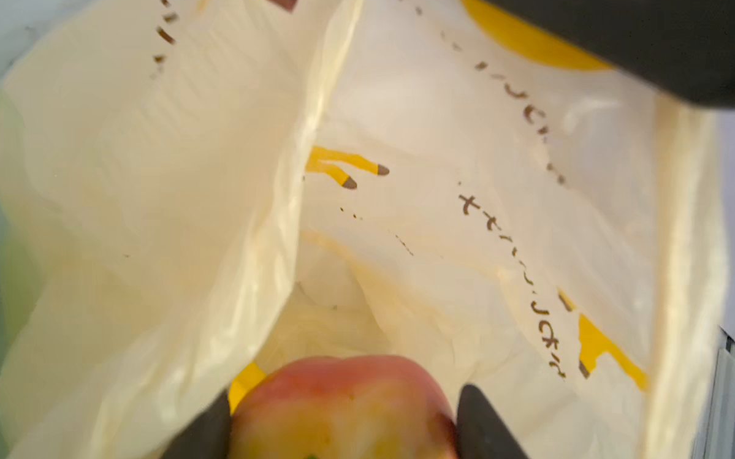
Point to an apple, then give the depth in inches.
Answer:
<342, 450>, 3 inches
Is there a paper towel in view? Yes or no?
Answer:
no
